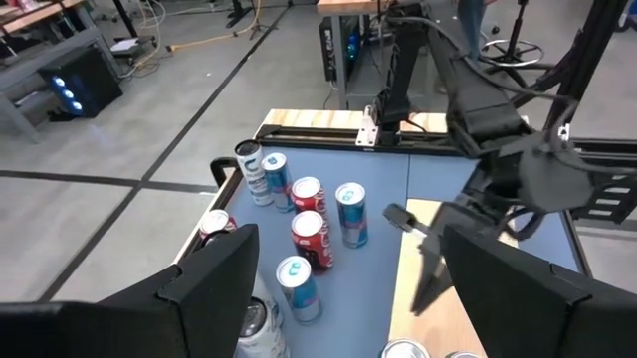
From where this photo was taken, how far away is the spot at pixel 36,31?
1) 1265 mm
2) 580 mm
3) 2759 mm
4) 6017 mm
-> 3)
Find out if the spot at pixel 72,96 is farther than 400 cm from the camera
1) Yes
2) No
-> 2)
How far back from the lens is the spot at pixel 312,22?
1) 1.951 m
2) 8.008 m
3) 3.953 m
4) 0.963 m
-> 3)
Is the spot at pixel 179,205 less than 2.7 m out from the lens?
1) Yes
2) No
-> 1)
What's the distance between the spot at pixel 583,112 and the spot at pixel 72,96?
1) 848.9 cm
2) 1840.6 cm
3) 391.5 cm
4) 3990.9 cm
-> 3)
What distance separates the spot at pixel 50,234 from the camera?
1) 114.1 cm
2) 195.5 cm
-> 2)
